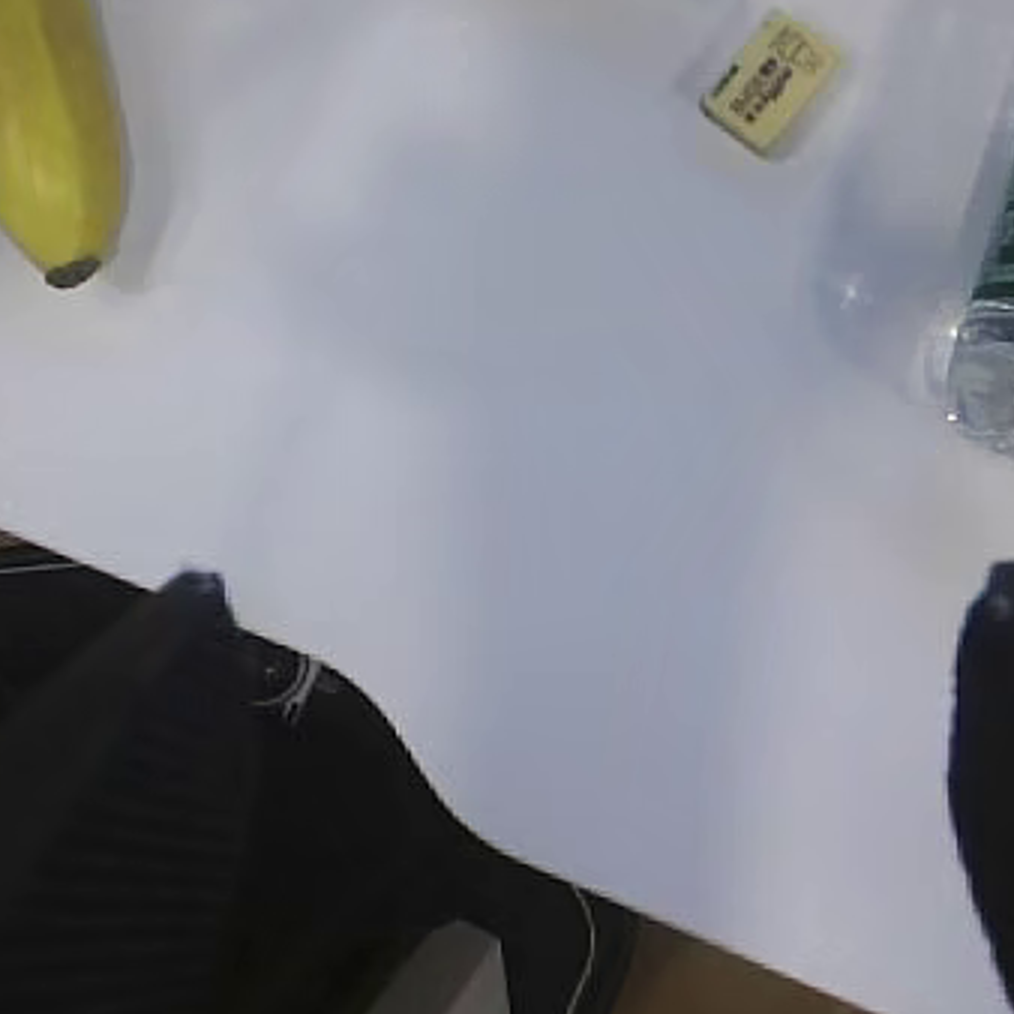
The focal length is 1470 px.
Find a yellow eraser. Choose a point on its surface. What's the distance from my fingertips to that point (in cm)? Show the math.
Where the fingertips would meet: at (591, 608), depth: about 12.1 cm
Yellow eraser: at (784, 70), depth: about 37.5 cm
Forward = object depth - fingertip depth = 37.5 - 12.1 = 25.4 cm
Right of the fingertips: about 4.7 cm
Down from the fingertips: about -8.4 cm
Straight-line distance = sqrt(forward^2 + right^2 + down^2) = sqrt(25.4^2 + 4.7^2 + (-8.4)^2) = 27.2 cm
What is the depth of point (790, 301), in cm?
37.5
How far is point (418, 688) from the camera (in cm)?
36.5
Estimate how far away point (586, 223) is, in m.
0.383
